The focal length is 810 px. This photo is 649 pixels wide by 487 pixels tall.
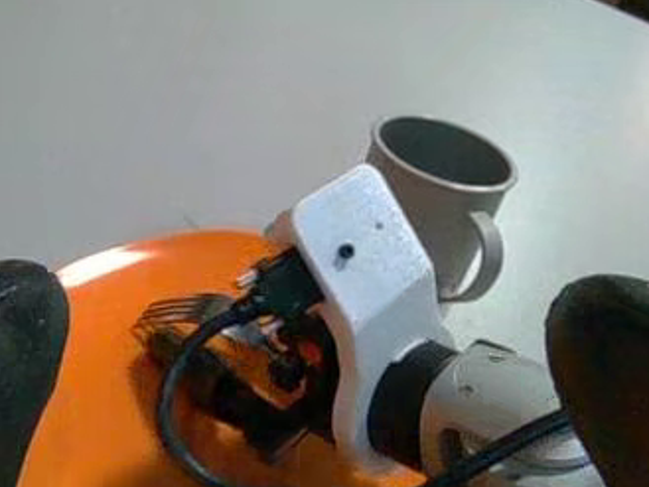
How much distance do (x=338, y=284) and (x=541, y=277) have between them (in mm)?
236

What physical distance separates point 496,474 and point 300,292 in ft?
0.27

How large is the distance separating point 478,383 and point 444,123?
0.24 meters

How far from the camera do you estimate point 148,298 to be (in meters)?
0.36

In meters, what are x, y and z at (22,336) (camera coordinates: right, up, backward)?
(-0.033, -0.010, -0.085)

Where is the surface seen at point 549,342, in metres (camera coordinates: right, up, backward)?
(0.029, -0.013, -0.107)

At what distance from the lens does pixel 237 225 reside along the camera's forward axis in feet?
1.46

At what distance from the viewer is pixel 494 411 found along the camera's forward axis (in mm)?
256

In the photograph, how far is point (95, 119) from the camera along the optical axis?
20.01 inches

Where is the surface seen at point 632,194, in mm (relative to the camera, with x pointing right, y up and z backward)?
(227, 36, -609)

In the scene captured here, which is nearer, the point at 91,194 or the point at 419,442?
the point at 419,442

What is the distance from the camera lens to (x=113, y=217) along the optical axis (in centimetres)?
42.0

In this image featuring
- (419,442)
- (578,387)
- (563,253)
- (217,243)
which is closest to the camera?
(578,387)

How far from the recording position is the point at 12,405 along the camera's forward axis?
0.08 metres

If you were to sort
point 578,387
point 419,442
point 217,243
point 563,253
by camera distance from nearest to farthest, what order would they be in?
point 578,387, point 419,442, point 217,243, point 563,253

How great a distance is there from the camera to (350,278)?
0.890 feet

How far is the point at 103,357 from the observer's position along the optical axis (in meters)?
0.33

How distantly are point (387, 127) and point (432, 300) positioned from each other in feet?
0.58

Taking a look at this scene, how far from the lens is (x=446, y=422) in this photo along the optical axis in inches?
10.44

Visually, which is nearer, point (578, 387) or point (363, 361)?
point (578, 387)

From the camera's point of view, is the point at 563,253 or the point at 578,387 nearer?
the point at 578,387

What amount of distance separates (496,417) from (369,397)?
1.86 inches

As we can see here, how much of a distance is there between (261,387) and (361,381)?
0.186 ft
